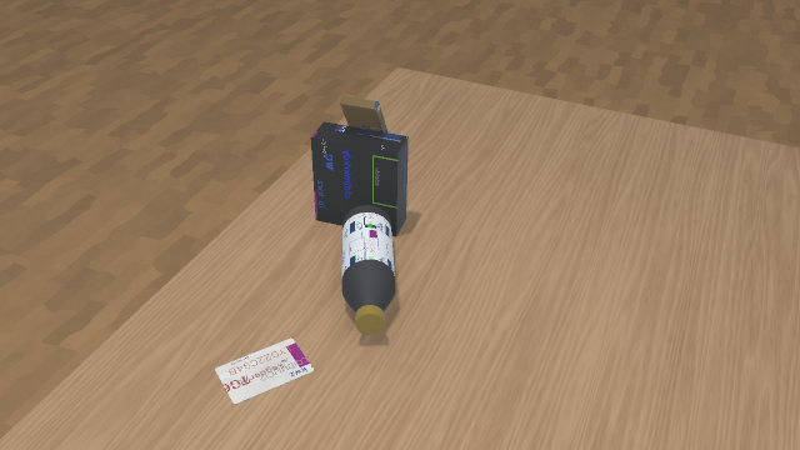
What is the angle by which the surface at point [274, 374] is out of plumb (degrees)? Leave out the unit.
90
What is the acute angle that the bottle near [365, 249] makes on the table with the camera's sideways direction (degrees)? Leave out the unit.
87
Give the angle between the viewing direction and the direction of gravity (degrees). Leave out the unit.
54
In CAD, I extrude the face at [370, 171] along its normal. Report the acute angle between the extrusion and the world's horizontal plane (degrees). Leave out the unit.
0
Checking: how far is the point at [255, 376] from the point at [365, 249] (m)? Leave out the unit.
0.180
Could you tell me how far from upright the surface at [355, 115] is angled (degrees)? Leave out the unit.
31
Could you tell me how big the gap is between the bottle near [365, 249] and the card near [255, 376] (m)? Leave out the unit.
0.058
